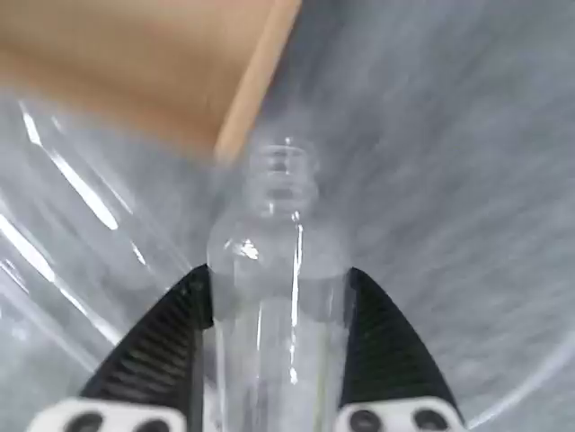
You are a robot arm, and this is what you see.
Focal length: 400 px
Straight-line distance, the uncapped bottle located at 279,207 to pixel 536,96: 95 mm.
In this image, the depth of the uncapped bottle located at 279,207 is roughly 133 mm.
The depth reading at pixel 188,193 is 144 mm.
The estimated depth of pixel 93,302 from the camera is 156 mm.
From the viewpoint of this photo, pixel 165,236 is 148 mm away.
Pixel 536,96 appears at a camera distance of 138 mm.
